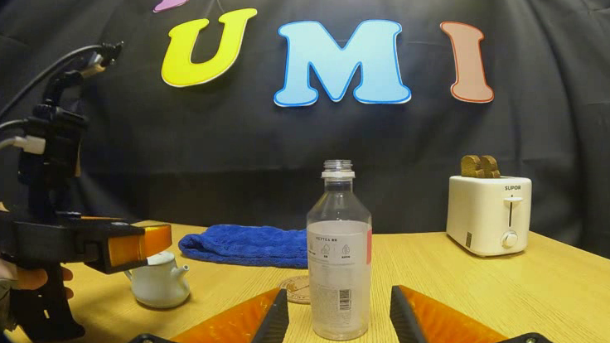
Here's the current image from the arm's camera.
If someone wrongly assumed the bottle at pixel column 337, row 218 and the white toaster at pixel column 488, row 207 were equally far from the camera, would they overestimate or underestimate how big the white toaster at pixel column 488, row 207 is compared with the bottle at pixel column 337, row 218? Underestimate
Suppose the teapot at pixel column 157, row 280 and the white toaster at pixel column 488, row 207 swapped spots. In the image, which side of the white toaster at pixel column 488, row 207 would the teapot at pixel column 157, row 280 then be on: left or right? Right
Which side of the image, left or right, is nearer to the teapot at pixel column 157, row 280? Left
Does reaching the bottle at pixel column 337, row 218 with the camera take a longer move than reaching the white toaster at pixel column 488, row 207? No
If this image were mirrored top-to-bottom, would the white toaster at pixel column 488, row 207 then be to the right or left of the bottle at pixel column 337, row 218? Right
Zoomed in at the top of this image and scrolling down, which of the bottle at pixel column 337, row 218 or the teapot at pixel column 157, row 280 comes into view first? The bottle
